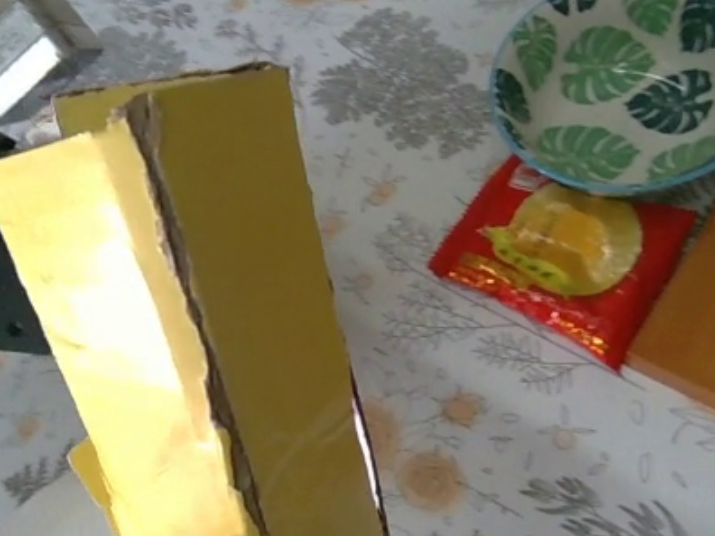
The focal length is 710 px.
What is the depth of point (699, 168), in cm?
30.3
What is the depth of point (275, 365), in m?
0.08
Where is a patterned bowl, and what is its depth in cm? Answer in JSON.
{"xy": [650, 71], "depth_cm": 35.7}
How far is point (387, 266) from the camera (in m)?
0.39
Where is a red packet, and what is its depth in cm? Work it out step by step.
Location: (578, 260)
Edge pixels: (478, 197), (658, 292)
Size in pixels = √((658 − 478)² + (292 − 197)²) = 204 px
Physical size ≈ 9.9 cm
Distance = focal length × physical size / size in pixels = 710 × 9.9 / 204 = 34.5 cm
